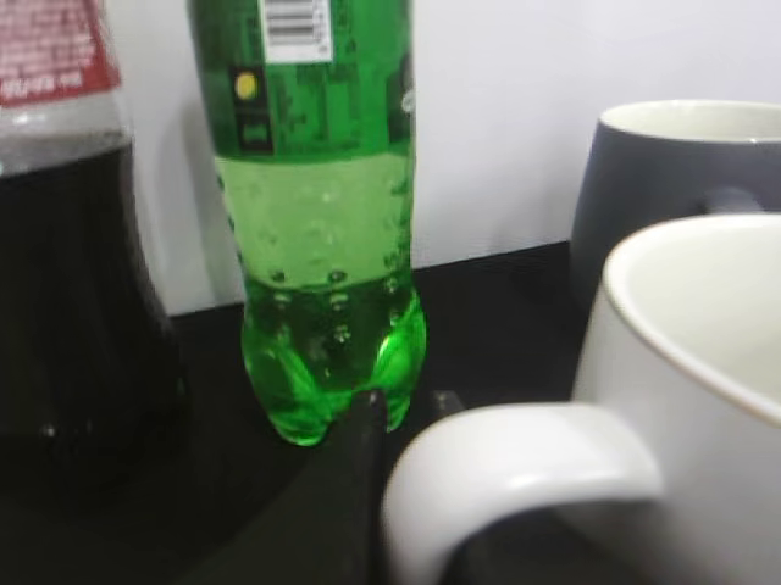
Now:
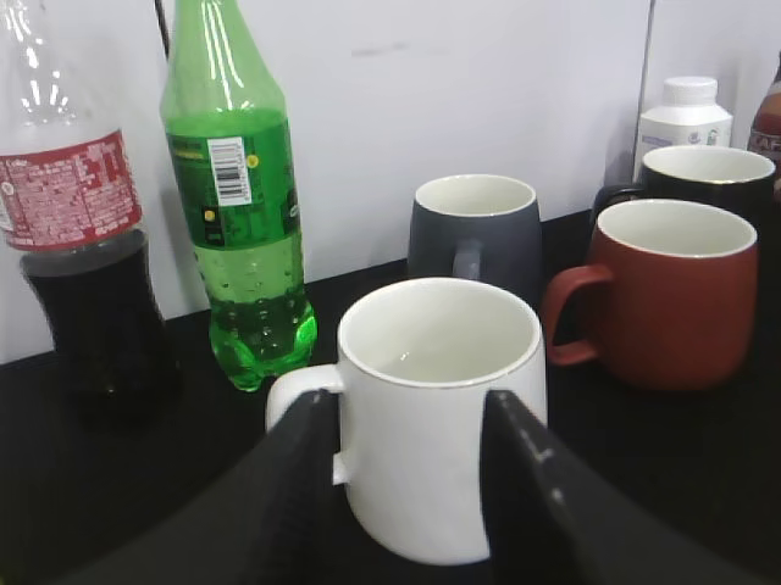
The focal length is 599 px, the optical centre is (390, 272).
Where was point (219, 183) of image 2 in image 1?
[268, 9]
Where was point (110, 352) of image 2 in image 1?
[41, 356]
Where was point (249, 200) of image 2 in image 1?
[327, 54]
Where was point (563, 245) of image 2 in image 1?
out of view
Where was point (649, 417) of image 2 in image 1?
out of view
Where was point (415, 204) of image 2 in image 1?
[601, 132]
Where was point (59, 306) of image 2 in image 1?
out of view
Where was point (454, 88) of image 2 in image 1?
out of view
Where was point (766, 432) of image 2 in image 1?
out of view
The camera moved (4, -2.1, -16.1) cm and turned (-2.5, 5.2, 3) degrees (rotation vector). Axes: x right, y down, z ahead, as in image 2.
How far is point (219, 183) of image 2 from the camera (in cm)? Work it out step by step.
In image 1: (268, 9)
Lens distortion: small
Corrected for the turn = (268, 9) rotated by (2.5, -5.2, -3) degrees = (192, -21)
Disparity in y = -21 − 183 = -204 px
Pixels from centre = -21 − 272 = -293 px
Depth = (focal length × move down − pixels from centre × move ahead) / disparity = (599 × (-2.1) − (-293) × (-16.1)) / (-204) = (-1257.9 − 4717.3) / (-204) = -5975.2 / (-204) = 29.3 cm
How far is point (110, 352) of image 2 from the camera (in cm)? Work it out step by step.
In image 1: (41, 356)
Lens distortion: small
Corrected for the turn = (41, 356) rotated by (2.5, -5.2, -3) degrees = (-29, 354)
Disparity in x = -29 − 110 = -139 px
Pixels from centre = -29 − 390 = -419 px
Depth = (focal length × move right − pixels from centre × move ahead) / disparity = (599 × 4 − (-419) × (-16.1)) / (-139) = (2396 − 6745.9) / (-139) = -4349.9 / (-139) = 31.3 cm
